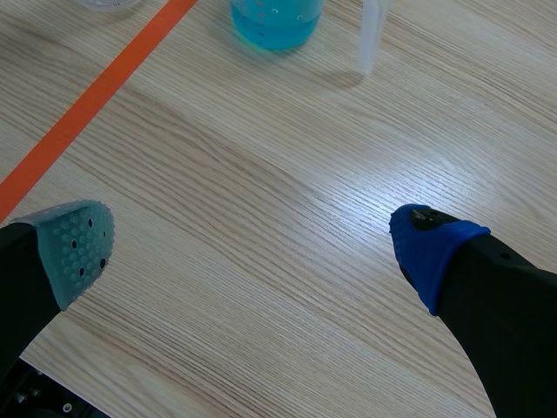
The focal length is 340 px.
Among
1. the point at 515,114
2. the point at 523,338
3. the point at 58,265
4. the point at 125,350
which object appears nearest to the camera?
the point at 523,338

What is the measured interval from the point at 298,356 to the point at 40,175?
22.9 cm

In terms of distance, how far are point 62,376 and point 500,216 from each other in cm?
34.5

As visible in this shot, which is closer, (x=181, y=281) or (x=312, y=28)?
(x=181, y=281)

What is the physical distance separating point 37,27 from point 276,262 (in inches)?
10.98

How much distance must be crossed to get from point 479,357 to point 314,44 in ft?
0.959

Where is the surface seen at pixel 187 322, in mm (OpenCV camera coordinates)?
(-66, 79, 232)

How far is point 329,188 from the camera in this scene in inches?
10.66

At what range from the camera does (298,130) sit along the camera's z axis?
0.282 m

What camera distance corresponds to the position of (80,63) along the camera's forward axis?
0.277m

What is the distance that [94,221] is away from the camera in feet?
0.322

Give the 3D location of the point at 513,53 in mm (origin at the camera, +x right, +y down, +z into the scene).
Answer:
(227, -151, 331)

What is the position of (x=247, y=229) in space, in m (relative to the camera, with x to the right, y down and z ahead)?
(-0.027, 0.017, 0.255)

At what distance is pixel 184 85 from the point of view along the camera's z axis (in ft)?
0.924

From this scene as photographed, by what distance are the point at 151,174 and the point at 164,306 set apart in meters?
0.098

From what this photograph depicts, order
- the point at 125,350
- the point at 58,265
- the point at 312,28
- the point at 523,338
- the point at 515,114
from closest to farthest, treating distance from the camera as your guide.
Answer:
the point at 523,338 → the point at 58,265 → the point at 125,350 → the point at 312,28 → the point at 515,114

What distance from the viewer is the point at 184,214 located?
0.253 m

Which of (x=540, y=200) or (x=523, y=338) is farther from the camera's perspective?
(x=540, y=200)

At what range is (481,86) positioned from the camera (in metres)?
0.315

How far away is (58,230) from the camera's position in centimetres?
8.5

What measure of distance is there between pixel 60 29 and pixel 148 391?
29.5cm

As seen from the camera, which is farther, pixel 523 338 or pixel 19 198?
pixel 19 198

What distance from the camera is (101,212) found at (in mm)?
102
